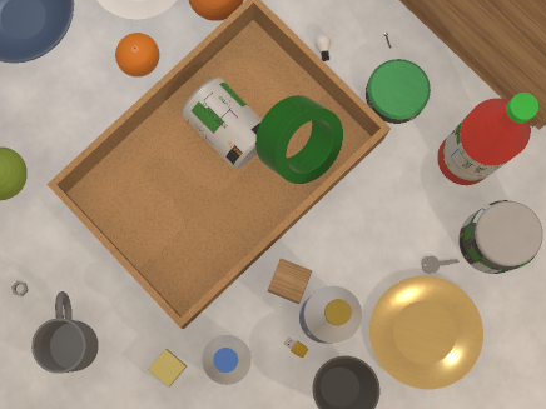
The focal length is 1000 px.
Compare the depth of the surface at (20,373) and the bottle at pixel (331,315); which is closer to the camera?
the bottle at pixel (331,315)
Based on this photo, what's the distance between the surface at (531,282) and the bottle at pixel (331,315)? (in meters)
approx. 0.36 metres
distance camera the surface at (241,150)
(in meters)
approx. 1.33 metres
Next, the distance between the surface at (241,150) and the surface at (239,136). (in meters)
approx. 0.02 metres
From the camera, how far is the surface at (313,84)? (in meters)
approx. 1.41 metres
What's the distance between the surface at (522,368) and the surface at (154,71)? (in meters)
approx. 0.64 metres
